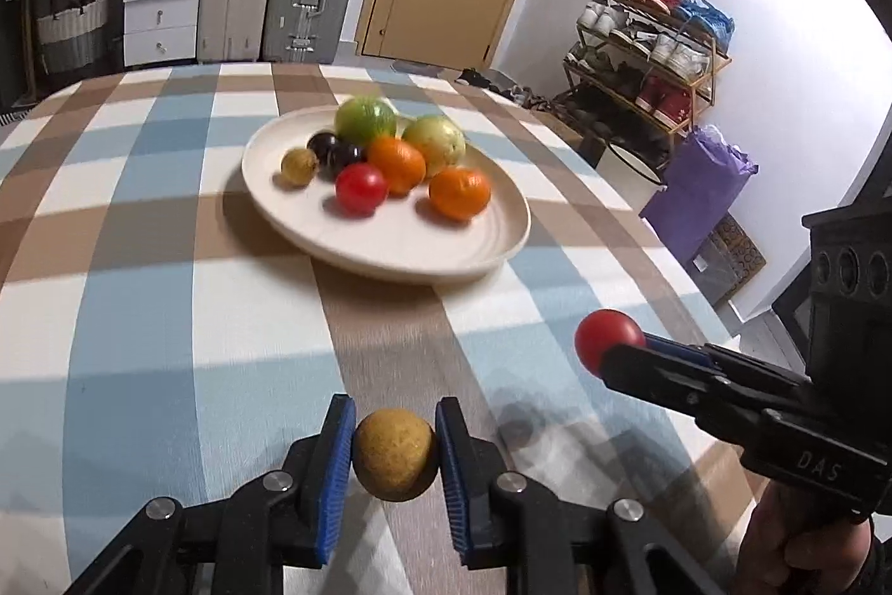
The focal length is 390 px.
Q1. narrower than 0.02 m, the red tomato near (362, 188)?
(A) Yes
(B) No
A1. B

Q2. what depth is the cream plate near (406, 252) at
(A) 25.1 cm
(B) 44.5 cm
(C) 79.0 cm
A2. A

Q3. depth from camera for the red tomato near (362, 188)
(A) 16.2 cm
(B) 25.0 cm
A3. B

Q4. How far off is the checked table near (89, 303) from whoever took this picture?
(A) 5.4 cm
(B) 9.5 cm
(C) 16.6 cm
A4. C

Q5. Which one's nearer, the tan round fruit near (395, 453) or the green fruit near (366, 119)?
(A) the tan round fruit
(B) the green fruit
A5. A

